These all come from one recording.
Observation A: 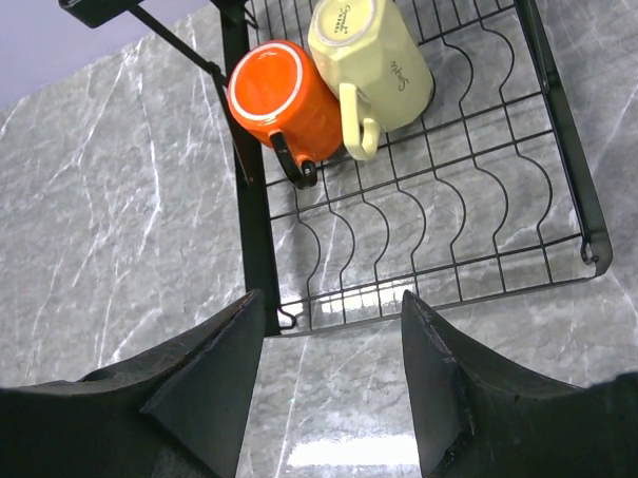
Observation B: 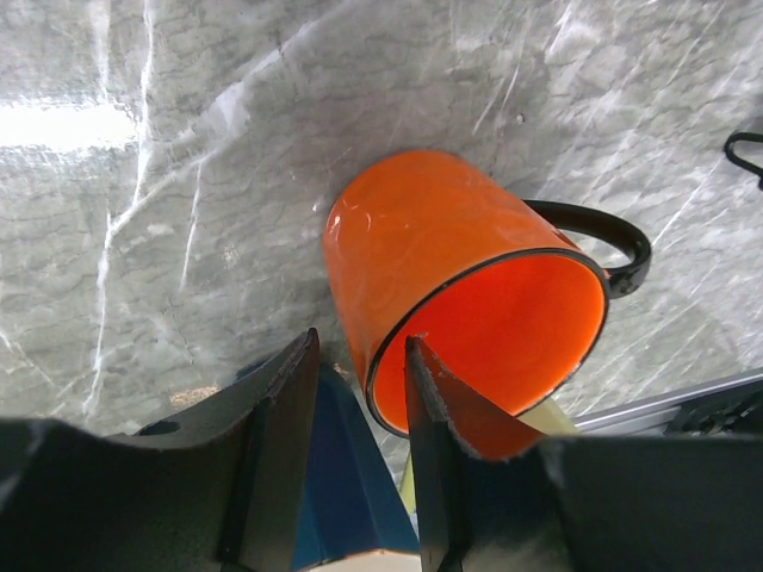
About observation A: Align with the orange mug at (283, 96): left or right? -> left
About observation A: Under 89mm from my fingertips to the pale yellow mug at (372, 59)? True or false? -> false
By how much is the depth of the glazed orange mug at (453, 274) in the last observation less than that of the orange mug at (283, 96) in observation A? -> 208mm
